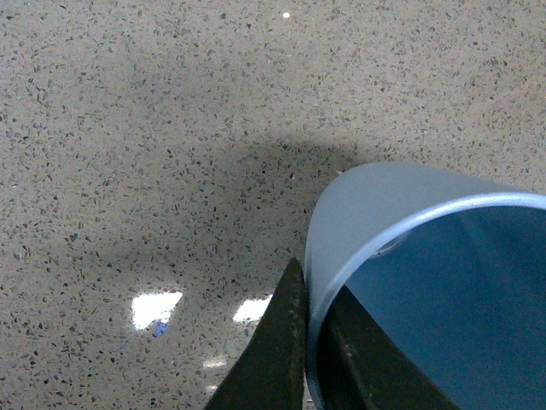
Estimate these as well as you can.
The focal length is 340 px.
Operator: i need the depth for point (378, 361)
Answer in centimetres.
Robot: 6.3
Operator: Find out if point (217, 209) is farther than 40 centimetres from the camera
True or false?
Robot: False.
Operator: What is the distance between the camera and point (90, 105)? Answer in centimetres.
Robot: 17.0
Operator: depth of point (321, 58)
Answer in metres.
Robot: 0.192
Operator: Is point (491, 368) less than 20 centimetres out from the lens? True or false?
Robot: True.
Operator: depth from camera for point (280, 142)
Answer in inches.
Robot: 7.3
